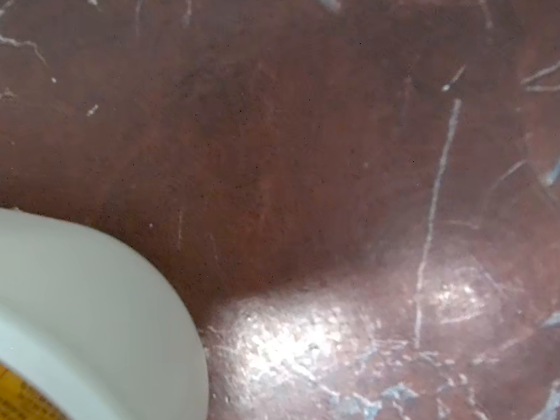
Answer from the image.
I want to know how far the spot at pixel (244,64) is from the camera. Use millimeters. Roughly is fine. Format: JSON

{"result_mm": 115}

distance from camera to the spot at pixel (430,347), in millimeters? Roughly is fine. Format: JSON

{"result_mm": 135}

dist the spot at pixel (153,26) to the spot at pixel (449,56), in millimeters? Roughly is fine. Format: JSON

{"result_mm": 70}

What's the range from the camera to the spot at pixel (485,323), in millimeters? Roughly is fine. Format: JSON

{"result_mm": 133}

